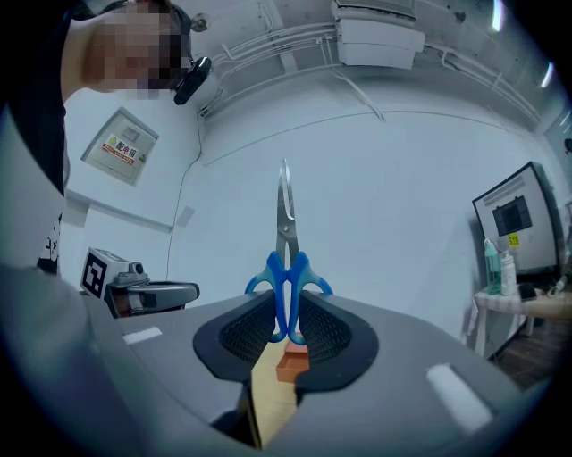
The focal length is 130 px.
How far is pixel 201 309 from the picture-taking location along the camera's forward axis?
0.206 ft

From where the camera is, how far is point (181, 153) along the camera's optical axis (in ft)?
3.425

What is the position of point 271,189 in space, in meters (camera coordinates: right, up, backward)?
(-0.104, 0.232, -0.853)

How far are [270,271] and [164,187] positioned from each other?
131.1 cm

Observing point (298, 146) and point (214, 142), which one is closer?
point (298, 146)

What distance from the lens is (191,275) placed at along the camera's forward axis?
874mm

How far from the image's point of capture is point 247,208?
0.872 meters

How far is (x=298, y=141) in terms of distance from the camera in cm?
90.2

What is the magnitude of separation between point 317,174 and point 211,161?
3.471ft

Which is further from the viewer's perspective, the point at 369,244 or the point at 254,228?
the point at 254,228

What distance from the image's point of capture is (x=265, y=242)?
0.768 metres

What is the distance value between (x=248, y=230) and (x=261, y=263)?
223mm

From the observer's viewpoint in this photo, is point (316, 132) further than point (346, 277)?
Yes

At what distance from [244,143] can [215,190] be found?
500 mm

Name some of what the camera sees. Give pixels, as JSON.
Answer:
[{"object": "scissors", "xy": [286, 254]}]

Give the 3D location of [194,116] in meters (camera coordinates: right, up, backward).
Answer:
(-1.133, 1.332, -1.178)

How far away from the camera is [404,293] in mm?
486

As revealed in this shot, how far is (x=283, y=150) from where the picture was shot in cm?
91.5
